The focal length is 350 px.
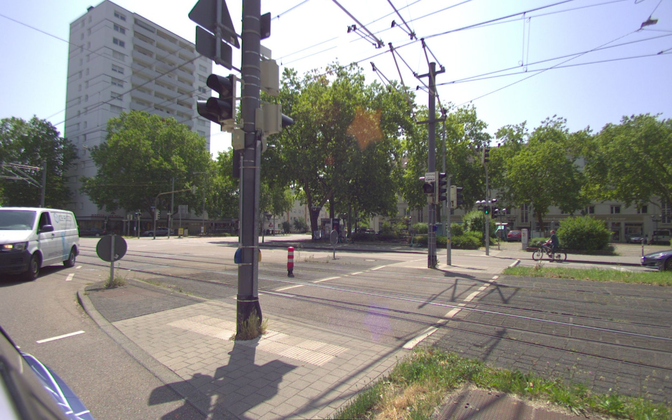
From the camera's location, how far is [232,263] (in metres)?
14.9

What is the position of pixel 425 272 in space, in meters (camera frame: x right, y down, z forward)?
(3.19, 2.07, 11.73)

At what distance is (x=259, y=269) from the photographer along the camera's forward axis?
12.5 m

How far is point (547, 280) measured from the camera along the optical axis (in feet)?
32.2

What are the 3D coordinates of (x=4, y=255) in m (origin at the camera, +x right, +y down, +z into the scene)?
(-8.17, 1.14, 8.73)

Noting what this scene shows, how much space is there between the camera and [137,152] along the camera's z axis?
55.4 m

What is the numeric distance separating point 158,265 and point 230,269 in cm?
350

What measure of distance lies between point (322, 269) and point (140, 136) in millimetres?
59471

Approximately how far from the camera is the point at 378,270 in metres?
12.2

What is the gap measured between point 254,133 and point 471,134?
213ft

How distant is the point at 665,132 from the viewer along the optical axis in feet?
143

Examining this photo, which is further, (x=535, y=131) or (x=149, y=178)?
(x=149, y=178)

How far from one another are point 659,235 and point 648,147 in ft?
43.8

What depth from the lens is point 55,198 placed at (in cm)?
6730

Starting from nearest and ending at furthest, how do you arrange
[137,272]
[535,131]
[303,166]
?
[137,272] → [303,166] → [535,131]

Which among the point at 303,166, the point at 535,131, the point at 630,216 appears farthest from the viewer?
the point at 630,216

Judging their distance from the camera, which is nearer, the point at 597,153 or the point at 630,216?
the point at 597,153

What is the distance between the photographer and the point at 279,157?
35.5m

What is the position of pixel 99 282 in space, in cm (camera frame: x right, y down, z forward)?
(-603, 187, 911)

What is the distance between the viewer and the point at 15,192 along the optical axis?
62.0 meters

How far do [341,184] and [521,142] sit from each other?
124 ft

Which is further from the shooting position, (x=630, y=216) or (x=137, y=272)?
(x=630, y=216)

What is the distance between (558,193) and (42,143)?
3412 inches
